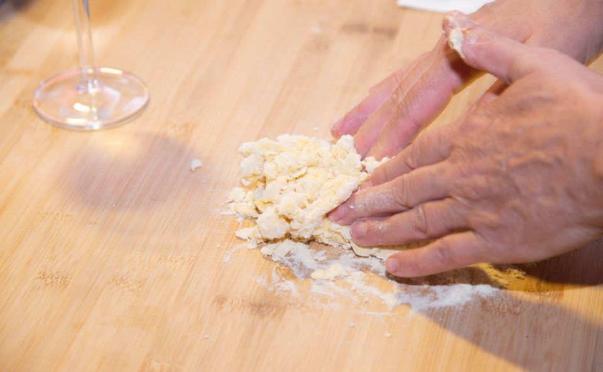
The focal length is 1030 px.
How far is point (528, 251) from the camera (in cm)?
53.3
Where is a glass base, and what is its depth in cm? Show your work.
Location: (90, 100)
Edges: (33, 103), (147, 95)
Span in the image = √((147 - 33)² + (103 - 95)²) = 114 px
Real span ≈ 7.8 cm
Distance = focal length · real span / span in the image = 1030 · 7.8 / 114 = 70.5 cm
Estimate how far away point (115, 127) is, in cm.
68.3
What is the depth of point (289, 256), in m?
0.60
